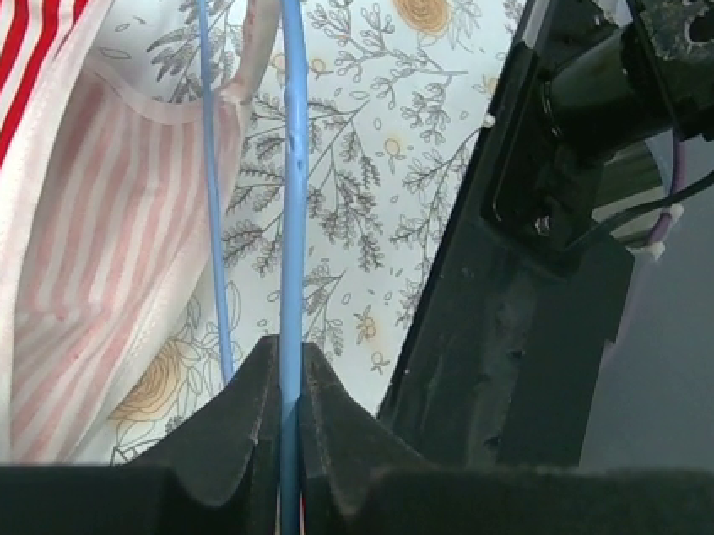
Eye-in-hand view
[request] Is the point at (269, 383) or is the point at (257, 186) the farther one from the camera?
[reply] point at (257, 186)
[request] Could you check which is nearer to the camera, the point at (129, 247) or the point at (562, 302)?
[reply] point at (129, 247)
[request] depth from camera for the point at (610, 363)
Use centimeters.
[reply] 39.3
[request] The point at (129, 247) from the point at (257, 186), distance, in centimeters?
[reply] 6.5
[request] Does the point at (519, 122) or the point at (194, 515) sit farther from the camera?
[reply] point at (519, 122)
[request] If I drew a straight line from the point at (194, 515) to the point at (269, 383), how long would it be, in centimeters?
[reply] 7.3
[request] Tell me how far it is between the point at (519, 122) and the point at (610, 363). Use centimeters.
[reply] 14.8
